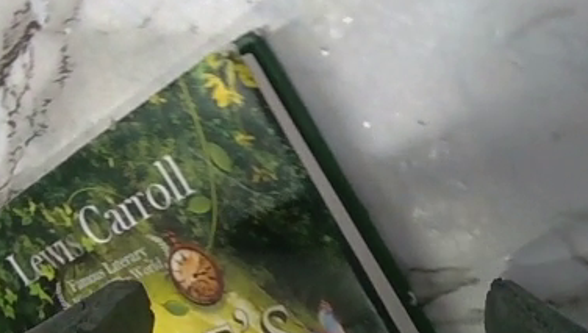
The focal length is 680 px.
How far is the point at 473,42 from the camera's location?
132mm

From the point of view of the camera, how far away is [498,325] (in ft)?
0.437

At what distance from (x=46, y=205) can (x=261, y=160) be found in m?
0.075

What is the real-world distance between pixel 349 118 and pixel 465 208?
3.2cm

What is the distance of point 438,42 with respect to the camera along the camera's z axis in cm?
13.5

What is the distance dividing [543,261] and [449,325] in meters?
0.029

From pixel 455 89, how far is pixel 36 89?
0.399ft

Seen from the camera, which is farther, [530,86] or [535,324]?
[530,86]

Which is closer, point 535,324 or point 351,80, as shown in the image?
point 535,324

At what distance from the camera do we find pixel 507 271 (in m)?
0.145

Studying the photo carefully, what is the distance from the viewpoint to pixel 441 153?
5.62 inches

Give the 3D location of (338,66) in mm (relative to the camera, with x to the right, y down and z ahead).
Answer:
(10, -21, 148)

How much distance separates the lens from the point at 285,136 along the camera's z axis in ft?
0.483

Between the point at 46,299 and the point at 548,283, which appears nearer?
the point at 548,283

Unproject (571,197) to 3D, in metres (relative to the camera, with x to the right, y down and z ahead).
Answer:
(0.056, 0.006, 0.132)

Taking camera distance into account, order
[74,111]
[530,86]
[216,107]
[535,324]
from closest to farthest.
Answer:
[535,324]
[530,86]
[216,107]
[74,111]

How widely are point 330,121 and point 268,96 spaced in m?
0.016

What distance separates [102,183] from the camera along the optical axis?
0.177m

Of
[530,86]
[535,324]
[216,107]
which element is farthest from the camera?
[216,107]

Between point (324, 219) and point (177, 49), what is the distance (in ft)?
0.185

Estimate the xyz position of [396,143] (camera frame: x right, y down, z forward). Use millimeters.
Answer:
(23, -5, 147)

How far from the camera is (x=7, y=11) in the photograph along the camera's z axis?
0.193 m

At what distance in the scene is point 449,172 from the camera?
0.471 feet
